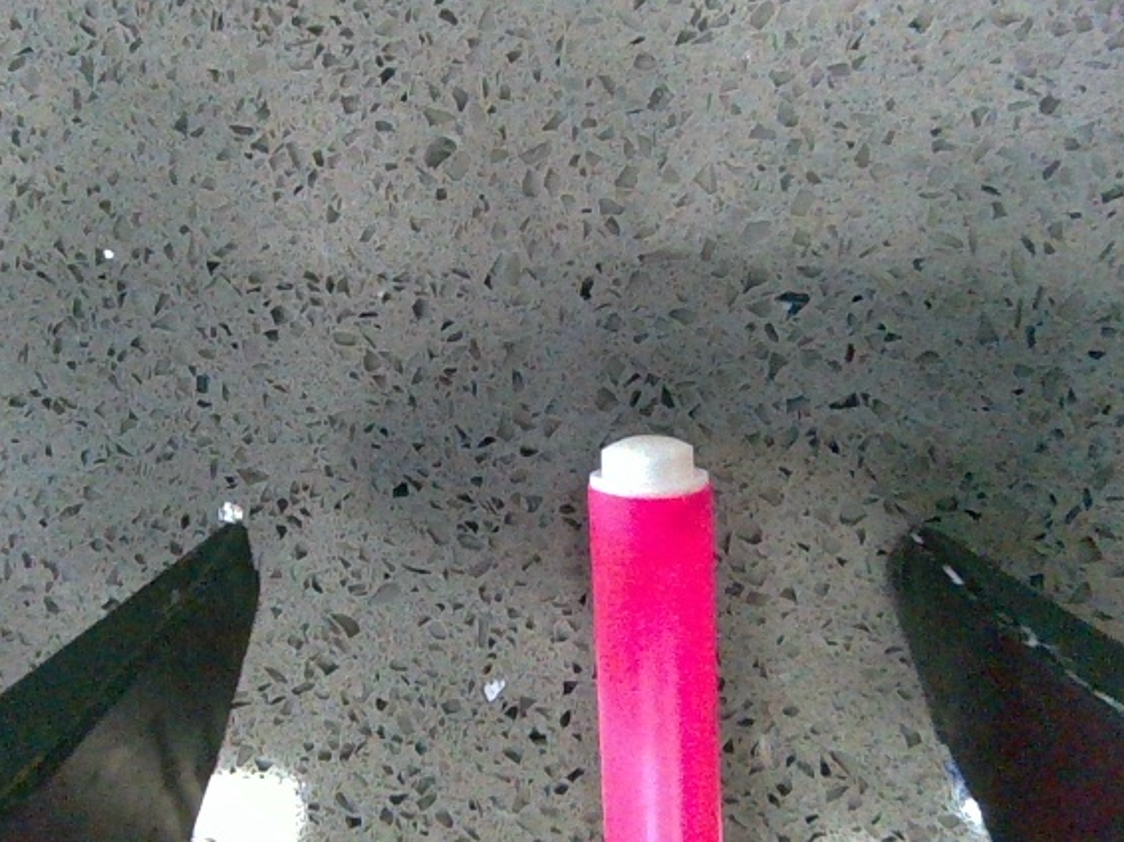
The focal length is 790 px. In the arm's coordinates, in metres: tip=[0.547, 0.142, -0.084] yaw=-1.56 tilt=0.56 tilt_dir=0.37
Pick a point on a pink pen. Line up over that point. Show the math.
Pink pen: pixel (648, 489)
Spot straight below the gripper: (568, 536)
Offset right in the image: about 0.011 m
Offset up in the image: about 0.009 m
Image right, in the arm's axes = (cos(yaw), sin(yaw)) = (cos(-1.56), sin(-1.56)) = (0.011, -1.000)
Image up, in the arm's axes = (-sin(yaw), cos(yaw)) = (1.000, 0.011)
Move = offset right * image right + offset up * image up = 0.011 * (0.011, -1.000) + 0.009 * (1.000, 0.011) = (0.009, -0.011) m
Target = tip + move = (0.547, 0.142) + (0.009, -0.011) = (0.556, 0.131) m
Distance to move = sqrt(0.009^2 + (-0.011)^2) = 0.014 m
Lined up before the move (within 0.02 m)? 0.014 < 0.02, so yes
